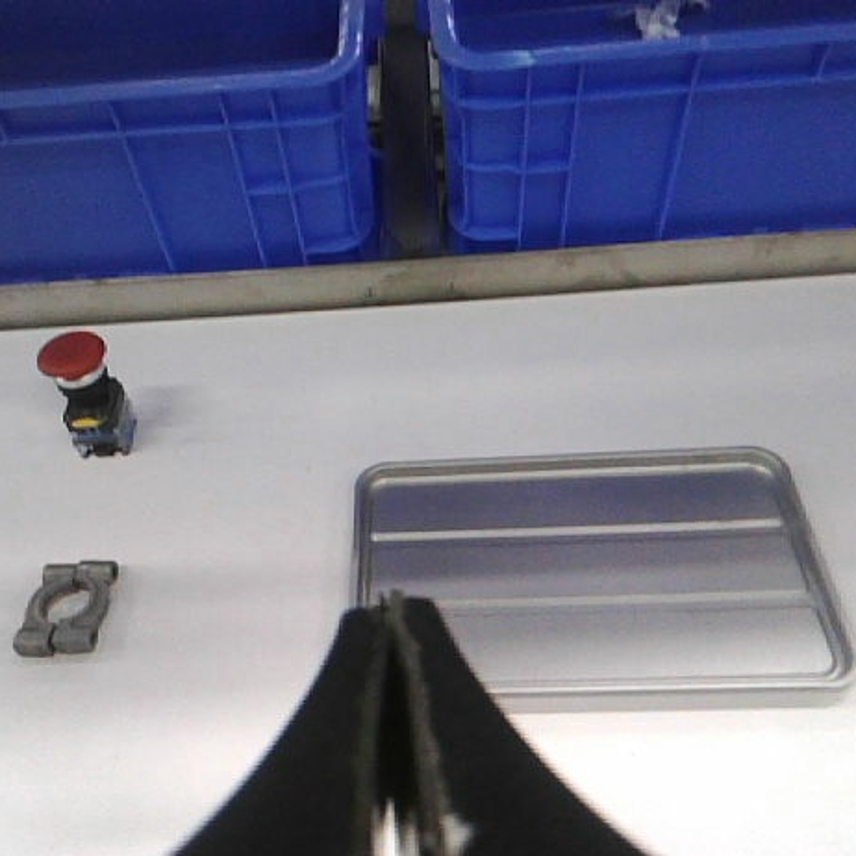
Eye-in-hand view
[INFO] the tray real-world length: 232 millimeters
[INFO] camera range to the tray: 465 millimeters
